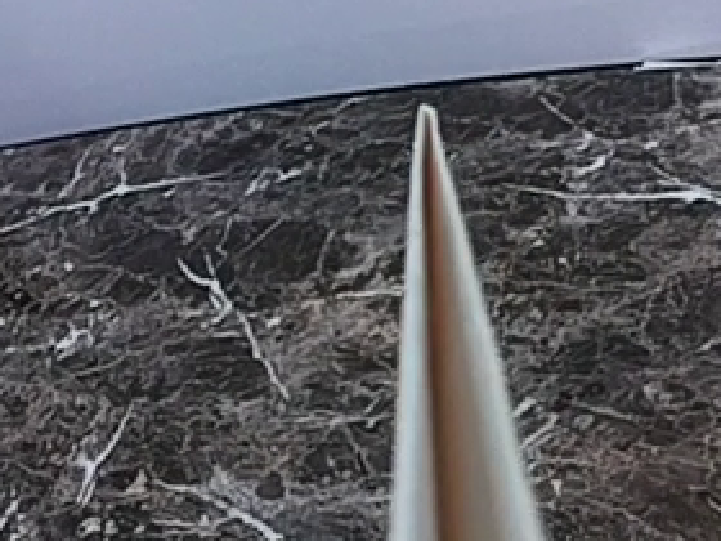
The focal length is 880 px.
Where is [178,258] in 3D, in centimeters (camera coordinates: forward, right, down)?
(60.5, -12.6, -0.8)

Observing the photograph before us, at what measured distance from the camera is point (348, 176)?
603 mm

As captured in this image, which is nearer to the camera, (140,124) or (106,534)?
(106,534)

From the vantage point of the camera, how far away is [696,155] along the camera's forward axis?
0.499 metres

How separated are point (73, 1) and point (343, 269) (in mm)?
383

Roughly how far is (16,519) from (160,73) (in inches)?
16.49

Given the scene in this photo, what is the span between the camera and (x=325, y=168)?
2.033 ft

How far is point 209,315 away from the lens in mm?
552

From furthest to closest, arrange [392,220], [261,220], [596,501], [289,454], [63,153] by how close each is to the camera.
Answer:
[63,153]
[261,220]
[392,220]
[289,454]
[596,501]

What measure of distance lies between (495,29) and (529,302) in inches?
10.05

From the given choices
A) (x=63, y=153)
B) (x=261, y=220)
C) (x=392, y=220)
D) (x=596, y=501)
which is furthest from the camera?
(x=63, y=153)

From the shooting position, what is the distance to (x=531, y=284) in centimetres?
47.5

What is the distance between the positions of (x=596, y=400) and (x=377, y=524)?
11.9 cm

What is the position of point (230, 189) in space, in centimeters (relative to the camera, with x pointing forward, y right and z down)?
(64.5, -9.6, -5.9)

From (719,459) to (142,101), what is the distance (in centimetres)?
60.5

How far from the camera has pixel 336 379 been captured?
18.73 inches

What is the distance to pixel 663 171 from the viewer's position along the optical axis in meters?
0.501

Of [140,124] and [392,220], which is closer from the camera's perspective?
[392,220]

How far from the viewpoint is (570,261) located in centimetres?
47.6

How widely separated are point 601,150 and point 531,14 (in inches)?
5.47

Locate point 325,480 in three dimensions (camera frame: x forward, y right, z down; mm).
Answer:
(432, -18, 104)

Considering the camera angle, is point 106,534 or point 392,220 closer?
point 106,534

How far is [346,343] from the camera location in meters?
0.492
